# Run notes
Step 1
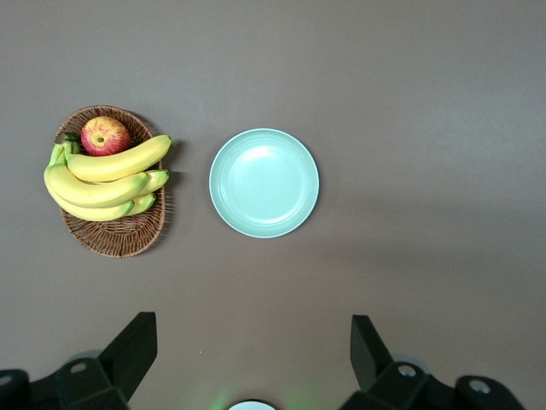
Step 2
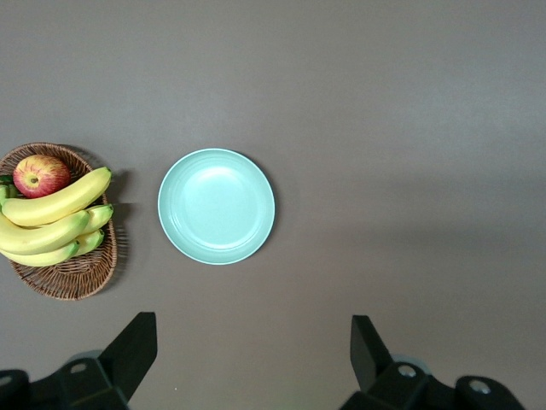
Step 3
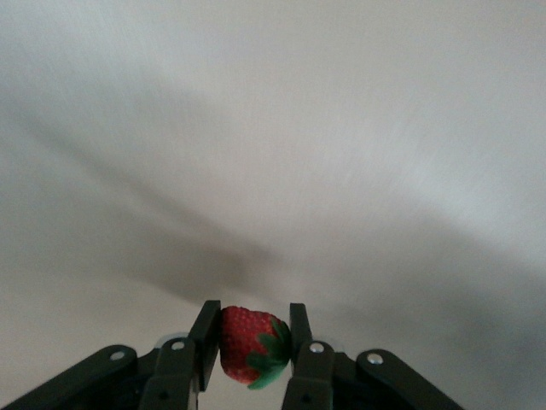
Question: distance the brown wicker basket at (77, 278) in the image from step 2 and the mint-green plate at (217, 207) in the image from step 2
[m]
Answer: It comes to 0.297 metres.

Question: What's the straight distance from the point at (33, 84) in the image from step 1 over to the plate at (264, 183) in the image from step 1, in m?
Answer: Straight line: 0.467 metres.

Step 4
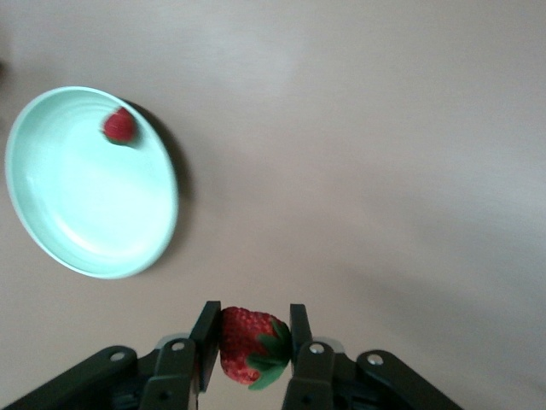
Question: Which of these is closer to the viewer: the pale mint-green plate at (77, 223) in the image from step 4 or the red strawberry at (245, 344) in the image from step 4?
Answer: That's the red strawberry.

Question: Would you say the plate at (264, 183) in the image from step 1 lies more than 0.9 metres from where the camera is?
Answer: No.

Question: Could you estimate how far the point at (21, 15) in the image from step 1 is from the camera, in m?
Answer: It's 0.589 metres away.

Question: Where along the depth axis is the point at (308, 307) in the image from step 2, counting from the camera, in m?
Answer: I'd estimate 0.610 metres.

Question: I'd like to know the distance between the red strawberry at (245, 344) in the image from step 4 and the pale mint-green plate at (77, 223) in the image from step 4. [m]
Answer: Roughly 0.327 metres.

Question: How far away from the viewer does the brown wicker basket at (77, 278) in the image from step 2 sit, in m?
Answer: Roughly 0.608 metres from the viewpoint.

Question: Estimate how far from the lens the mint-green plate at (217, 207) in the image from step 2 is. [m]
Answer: Roughly 0.579 metres from the viewpoint.

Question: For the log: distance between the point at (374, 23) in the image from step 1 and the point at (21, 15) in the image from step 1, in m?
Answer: About 0.625 metres.

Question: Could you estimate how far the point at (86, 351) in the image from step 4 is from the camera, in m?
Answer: 0.429 metres.

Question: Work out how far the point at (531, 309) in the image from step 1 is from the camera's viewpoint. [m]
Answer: I'd estimate 0.645 metres.

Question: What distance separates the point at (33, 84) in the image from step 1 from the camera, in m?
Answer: I'd say 0.610 metres.

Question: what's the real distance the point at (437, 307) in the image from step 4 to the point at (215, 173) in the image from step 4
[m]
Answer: Straight line: 0.253 metres.

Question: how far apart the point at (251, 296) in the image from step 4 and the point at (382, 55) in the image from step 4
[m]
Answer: About 0.265 metres apart.

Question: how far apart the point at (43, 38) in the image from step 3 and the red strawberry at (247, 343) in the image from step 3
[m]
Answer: Roughly 0.181 metres in a straight line.

